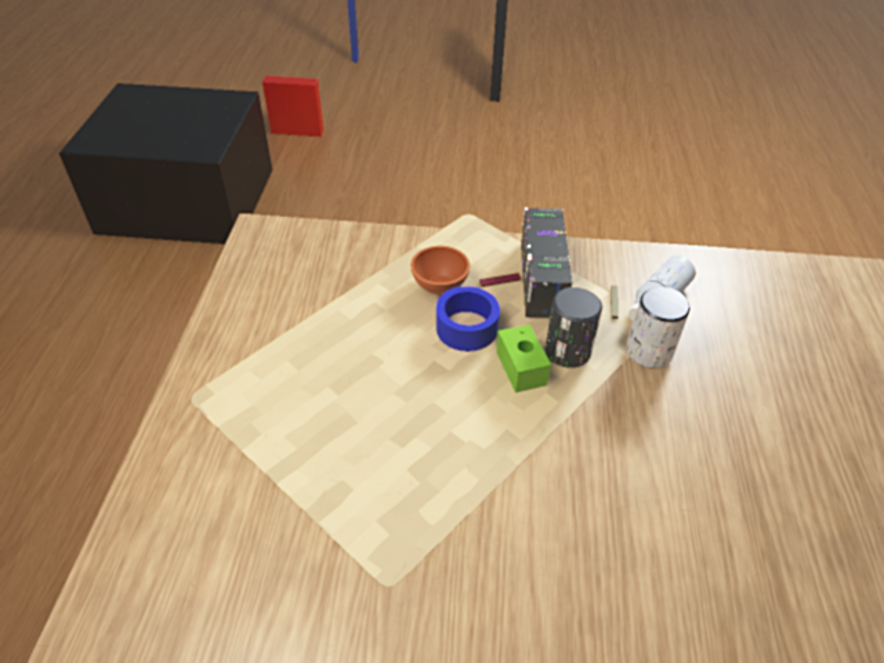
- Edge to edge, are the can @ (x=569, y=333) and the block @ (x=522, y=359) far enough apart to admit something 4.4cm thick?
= No.
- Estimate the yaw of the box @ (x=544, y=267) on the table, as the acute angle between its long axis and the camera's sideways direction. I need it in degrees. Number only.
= 88
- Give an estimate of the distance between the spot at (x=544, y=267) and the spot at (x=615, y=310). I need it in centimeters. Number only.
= 14.6
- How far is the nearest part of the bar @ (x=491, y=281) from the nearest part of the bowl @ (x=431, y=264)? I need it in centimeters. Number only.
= 3.2
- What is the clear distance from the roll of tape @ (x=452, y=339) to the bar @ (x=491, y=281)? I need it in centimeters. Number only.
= 5.3
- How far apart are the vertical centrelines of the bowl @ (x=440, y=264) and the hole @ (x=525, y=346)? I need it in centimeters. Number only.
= 22.5
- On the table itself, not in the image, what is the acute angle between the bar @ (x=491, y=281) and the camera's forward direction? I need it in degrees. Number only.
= 74
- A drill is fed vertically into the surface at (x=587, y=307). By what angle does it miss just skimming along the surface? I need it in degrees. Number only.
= 90
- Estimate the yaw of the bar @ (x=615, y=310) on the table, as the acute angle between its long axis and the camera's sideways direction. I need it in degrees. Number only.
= 82
